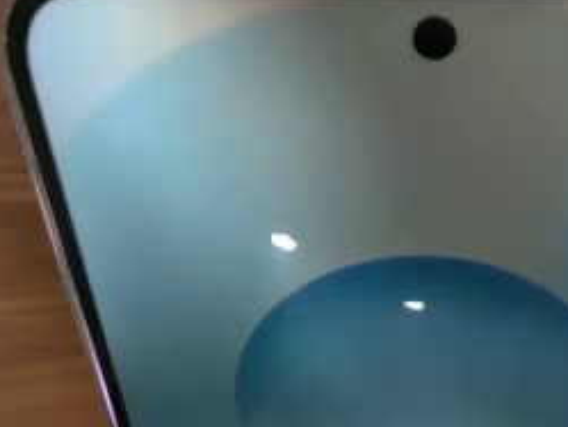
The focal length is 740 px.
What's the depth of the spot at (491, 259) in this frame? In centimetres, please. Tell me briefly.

Seen from the camera, the spot at (491, 259) lies at a depth of 6.7 centimetres.

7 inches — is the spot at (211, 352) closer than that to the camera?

Yep

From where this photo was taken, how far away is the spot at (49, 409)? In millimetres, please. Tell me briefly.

The range from the camera to the spot at (49, 409) is 114 millimetres.

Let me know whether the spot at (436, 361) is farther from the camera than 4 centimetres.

Yep

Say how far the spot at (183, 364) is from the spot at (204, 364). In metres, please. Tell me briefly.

A string stretched from the spot at (183, 364) to the spot at (204, 364) would measure 0.002 metres.

